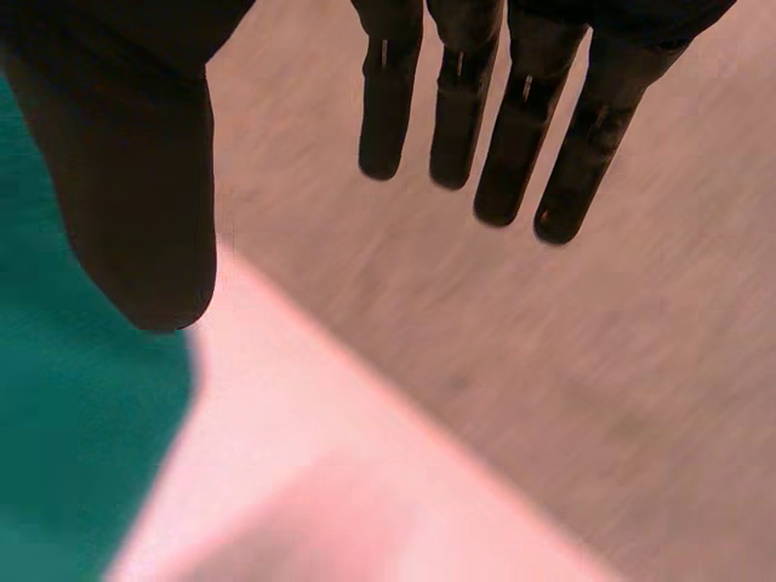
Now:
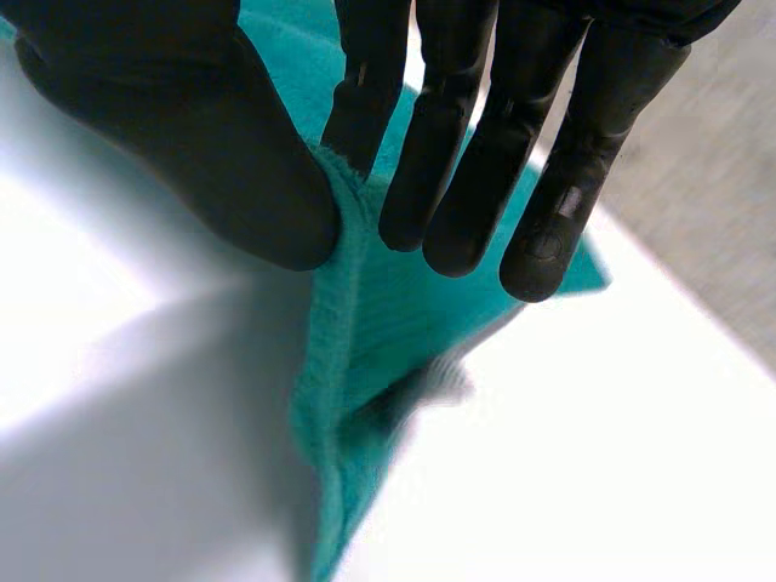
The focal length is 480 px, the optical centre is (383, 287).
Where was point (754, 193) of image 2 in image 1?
[571, 415]
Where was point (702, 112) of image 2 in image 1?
[509, 344]
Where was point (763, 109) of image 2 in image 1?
[556, 341]
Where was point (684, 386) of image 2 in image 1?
out of view
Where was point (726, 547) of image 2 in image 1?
out of view
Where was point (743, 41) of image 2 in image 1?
[525, 286]
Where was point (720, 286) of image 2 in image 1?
[568, 509]
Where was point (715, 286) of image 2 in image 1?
[564, 509]
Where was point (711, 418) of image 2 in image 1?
out of view
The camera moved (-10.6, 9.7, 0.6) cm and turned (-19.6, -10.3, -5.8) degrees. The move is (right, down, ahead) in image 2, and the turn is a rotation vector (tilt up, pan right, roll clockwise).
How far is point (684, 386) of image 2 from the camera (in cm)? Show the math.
Match in image 1: out of view, so can't triangulate
Depth ≈ 42.1 cm
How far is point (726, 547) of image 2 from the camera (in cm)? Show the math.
Match in image 1: out of view, so can't triangulate
Depth ≈ 31.0 cm
